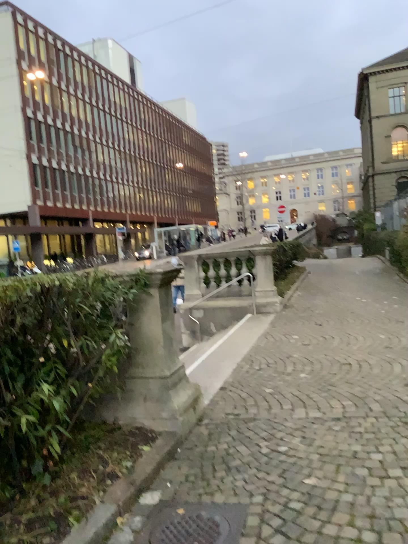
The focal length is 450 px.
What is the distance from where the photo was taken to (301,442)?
11.4 ft

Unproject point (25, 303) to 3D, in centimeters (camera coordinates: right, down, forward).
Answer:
(-113, 24, 286)

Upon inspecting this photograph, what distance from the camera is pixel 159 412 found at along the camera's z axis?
3.90 metres

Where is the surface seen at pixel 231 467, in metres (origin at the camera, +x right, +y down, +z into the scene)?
(0.21, 1.45, 3.23)

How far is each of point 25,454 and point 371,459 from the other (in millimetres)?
2350

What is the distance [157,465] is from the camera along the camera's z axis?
330cm

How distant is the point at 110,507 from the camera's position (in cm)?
273

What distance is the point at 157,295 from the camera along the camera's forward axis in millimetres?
3955

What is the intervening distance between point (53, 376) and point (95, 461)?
74cm

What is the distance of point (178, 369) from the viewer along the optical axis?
4.14 meters

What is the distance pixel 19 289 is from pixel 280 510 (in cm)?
202

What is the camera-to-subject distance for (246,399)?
4523 millimetres

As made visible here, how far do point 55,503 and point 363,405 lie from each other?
2680mm

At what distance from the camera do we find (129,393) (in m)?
3.89

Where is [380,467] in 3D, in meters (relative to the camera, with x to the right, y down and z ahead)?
(1.17, 1.33, 2.97)

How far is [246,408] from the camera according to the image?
431 centimetres

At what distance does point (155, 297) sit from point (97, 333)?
2.31ft
